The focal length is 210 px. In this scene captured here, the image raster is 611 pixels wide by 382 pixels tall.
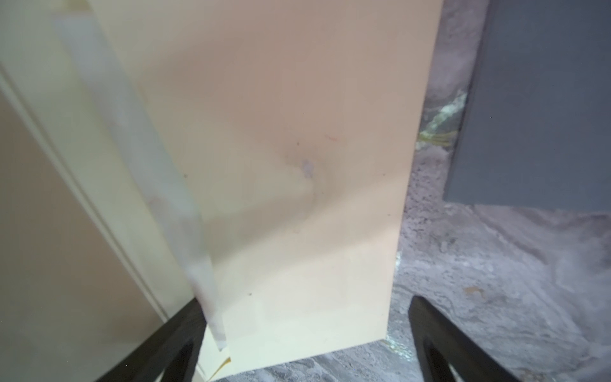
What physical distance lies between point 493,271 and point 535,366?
0.072m

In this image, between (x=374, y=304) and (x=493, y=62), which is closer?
(x=493, y=62)

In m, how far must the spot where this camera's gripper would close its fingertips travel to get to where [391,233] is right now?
0.053

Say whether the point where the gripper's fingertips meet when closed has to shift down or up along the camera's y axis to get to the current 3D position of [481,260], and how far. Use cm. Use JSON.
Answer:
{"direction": "up", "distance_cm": 1.7}

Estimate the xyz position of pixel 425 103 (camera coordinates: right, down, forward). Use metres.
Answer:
(0.046, -0.030, 0.083)

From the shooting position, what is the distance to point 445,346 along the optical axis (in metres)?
0.071

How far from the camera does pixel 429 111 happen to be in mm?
83

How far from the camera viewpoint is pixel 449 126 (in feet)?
0.276

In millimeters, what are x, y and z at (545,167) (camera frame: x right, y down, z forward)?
(93, -7, 83)

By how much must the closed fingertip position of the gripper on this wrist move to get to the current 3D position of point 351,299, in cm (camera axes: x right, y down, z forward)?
(2.7, 1.1, 3.2)

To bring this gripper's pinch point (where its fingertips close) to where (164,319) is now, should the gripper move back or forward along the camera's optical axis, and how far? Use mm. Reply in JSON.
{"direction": "forward", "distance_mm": 48}

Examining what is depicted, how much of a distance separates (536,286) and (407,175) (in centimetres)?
8.3

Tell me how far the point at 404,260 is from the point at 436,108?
0.233 feet

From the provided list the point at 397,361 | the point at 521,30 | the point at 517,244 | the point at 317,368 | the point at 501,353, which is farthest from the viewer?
the point at 317,368

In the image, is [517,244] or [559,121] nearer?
[559,121]

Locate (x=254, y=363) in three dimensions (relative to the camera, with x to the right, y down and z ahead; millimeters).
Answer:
(-38, 123, 160)

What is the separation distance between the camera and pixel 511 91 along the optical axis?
76 millimetres

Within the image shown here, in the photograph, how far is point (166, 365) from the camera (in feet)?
0.236

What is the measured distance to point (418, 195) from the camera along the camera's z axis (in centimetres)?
9.7

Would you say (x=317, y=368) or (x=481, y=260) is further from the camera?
(x=317, y=368)

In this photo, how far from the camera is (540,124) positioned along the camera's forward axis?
7.8 centimetres

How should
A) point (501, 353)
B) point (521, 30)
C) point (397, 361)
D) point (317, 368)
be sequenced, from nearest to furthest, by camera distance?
point (521, 30)
point (501, 353)
point (397, 361)
point (317, 368)

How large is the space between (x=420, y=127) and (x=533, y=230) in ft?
0.220

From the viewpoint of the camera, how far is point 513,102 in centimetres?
7.7

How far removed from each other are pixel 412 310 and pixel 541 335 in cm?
8.4

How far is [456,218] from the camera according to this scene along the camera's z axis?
9.8 cm

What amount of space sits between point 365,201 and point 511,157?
5.8cm
